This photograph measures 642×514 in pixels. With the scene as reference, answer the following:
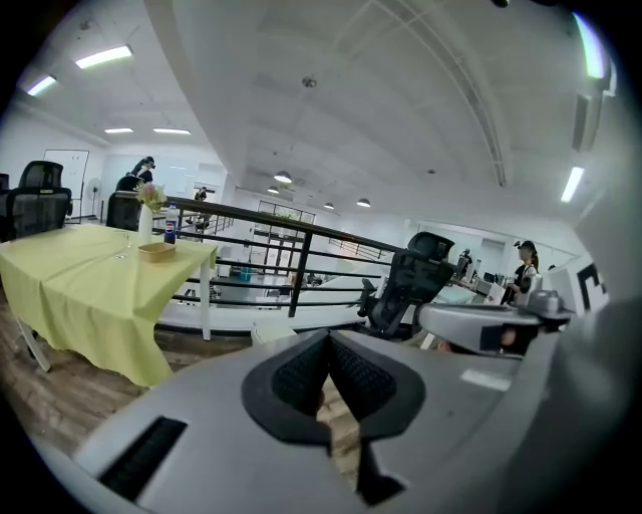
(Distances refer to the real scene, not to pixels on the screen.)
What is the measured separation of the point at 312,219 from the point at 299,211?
75.8 cm

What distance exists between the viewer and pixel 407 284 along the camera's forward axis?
1008mm

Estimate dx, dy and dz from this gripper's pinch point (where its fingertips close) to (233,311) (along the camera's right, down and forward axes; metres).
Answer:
(-0.845, 0.461, 1.131)

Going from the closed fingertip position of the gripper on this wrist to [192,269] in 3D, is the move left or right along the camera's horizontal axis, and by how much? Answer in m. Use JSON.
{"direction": "left", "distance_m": 0.575}

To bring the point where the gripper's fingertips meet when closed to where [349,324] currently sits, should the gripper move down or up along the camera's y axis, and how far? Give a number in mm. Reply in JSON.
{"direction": "down", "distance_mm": 709}

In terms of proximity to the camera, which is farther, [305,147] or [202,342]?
[305,147]

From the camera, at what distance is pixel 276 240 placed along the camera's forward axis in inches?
294.93

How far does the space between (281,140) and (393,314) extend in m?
4.983

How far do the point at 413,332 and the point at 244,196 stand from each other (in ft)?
25.071

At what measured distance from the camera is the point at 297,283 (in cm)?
133.8

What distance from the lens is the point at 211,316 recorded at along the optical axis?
107.6cm

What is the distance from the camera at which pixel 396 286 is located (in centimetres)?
103.4

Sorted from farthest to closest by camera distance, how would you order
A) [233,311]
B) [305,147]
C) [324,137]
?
[305,147], [324,137], [233,311]

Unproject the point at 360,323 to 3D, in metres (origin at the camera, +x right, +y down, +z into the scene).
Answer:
(0.434, 0.785, 1.650)

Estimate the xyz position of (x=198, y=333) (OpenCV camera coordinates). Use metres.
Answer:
(-1.006, 0.623, 0.932)

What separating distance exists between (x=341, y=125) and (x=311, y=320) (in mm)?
4007

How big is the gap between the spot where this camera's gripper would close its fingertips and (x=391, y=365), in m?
0.058

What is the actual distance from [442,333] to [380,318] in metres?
1.095

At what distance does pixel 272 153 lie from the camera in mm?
4280

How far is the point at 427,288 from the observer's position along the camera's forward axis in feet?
3.252

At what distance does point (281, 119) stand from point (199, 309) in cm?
425.9

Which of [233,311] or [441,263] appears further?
[233,311]

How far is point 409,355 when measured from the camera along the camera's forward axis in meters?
0.062

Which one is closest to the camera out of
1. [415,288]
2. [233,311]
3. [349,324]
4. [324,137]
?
[415,288]

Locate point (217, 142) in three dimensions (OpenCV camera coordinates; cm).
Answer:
(-208.2, -224.8, 218.2)

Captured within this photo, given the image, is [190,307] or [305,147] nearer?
[190,307]

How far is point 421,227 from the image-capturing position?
520.5 centimetres
